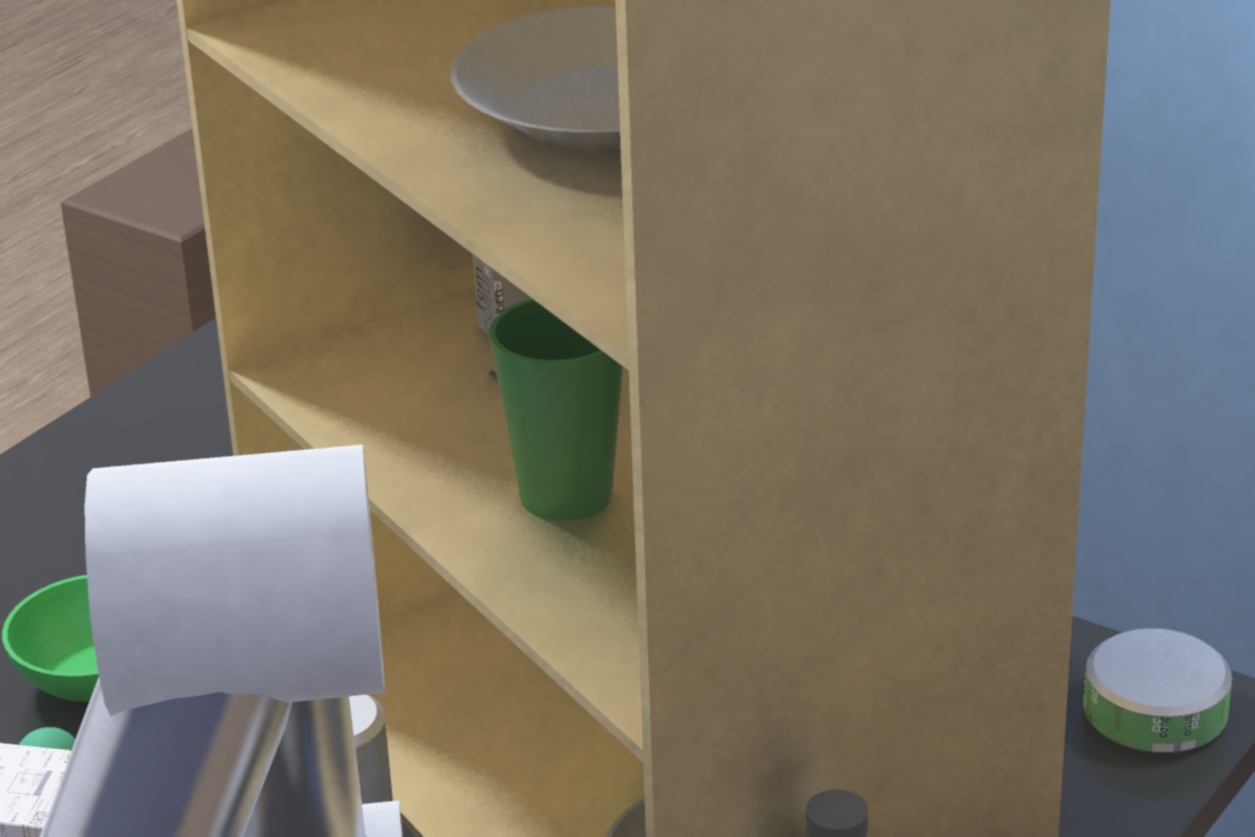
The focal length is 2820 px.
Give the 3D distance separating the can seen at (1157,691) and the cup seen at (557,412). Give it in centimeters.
43 centimeters
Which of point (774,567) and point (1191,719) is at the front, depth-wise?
point (774,567)
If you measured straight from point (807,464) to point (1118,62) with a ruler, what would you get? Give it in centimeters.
68 centimeters
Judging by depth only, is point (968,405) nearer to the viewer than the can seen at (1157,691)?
yes
